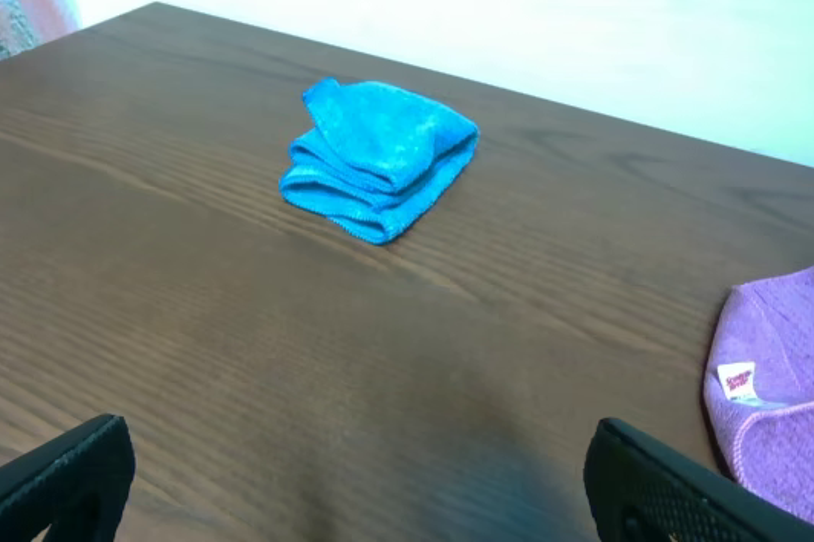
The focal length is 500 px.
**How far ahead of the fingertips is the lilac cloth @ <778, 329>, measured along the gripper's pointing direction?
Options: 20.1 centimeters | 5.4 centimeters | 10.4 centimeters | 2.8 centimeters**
20.1 centimeters

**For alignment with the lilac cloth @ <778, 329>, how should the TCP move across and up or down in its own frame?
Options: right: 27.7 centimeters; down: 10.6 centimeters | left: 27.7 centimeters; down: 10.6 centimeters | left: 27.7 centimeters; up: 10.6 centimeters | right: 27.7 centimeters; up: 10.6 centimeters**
right: 27.7 centimeters; down: 10.6 centimeters

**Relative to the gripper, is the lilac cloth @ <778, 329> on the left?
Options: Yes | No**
No

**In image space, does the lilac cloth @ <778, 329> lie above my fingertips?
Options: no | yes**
yes

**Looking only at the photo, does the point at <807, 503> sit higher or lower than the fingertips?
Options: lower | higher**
lower

